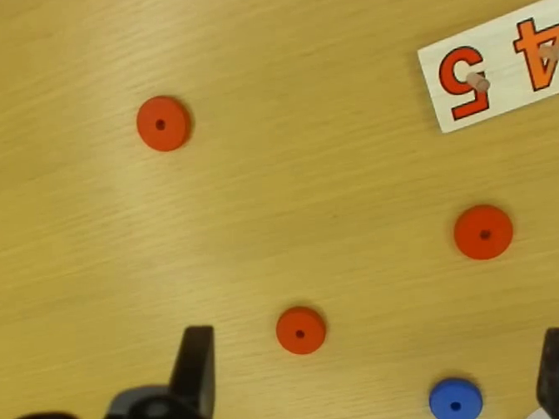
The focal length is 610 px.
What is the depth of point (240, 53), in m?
0.401
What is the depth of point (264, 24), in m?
0.391
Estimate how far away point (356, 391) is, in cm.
48.0
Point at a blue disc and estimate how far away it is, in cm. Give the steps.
Pixel: (456, 401)
Endpoints: (429, 402), (482, 402)
Size in the image = 482 - 429 = 53 px
Real size ≈ 3.8 cm
Distance from the camera = focal length · real size / size in the image = 610 · 3.8 / 53 = 43.7 cm
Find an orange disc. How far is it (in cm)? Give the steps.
Pixel: (164, 122)
Endpoints: (136, 123), (190, 123)
Size in the image = 190 - 136 = 54 px
Real size ≈ 3.7 cm
Distance from the camera = focal length · real size / size in the image = 610 · 3.7 / 54 = 41.8 cm
